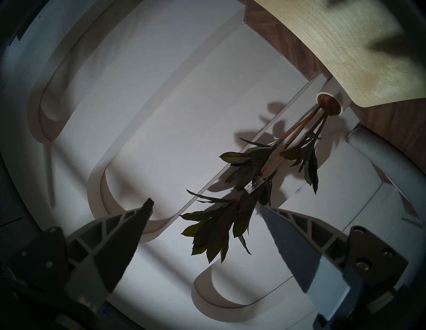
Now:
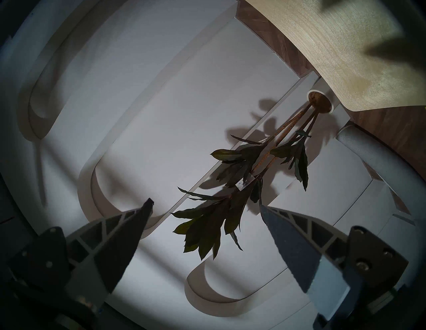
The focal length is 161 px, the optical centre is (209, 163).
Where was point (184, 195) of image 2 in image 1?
[192, 197]
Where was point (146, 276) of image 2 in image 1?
[153, 279]
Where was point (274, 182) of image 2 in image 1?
[284, 185]
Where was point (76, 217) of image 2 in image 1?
[85, 219]
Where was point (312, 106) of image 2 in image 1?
[321, 109]
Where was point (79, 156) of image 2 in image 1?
[89, 158]
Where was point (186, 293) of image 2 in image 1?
[193, 298]
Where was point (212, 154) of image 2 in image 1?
[220, 156]
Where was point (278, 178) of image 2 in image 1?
[287, 181]
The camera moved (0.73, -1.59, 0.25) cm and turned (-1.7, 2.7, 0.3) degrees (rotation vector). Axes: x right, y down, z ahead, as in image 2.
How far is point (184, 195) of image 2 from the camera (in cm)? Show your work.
Match in image 1: (192, 197)
Lens distortion: small
With the camera's turn undone = (192, 197) rotated by (1.7, -2.7, -0.3) degrees = (185, 192)
Shift in y = 192 − 195 = -3 px, too small to triangulate
Estimated depth ≈ 144.2 cm
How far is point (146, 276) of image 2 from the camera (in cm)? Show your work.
Match in image 1: (153, 279)
Lens distortion: too large to triangulate
Estimated depth ≈ 132.8 cm
